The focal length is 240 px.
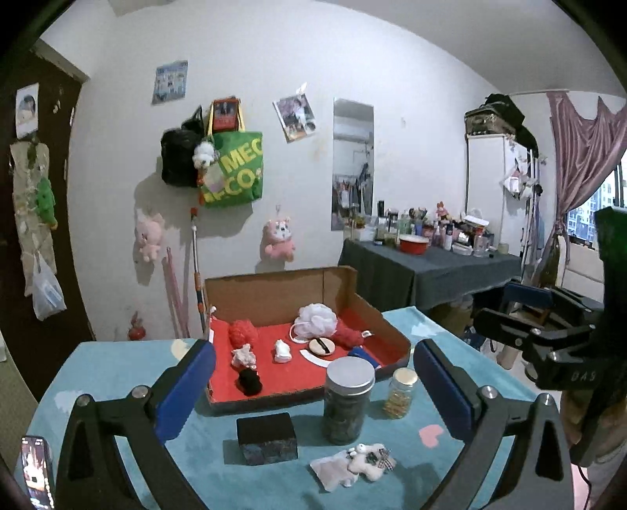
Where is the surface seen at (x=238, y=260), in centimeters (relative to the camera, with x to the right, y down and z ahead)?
(-43.6, -6.9, 134.6)

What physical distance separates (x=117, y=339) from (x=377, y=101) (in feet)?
7.94

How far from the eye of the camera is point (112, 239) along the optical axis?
1.04 meters

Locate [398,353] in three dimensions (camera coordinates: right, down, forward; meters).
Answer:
(0.162, 0.157, 0.426)

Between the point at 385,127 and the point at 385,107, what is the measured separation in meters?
0.15

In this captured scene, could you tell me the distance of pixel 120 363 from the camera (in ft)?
1.20

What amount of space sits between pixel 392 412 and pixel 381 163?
1510 mm

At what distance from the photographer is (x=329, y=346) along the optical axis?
0.48 m

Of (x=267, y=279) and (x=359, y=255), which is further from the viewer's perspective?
(x=359, y=255)

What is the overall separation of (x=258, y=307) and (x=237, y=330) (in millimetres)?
96

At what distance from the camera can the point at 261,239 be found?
135.5 cm

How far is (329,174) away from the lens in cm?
136.1

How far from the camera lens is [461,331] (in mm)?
1398

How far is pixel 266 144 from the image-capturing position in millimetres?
1191

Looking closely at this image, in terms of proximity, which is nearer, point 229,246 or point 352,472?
point 352,472

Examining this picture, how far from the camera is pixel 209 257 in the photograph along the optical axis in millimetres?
1284

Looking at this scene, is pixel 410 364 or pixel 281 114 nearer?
pixel 410 364
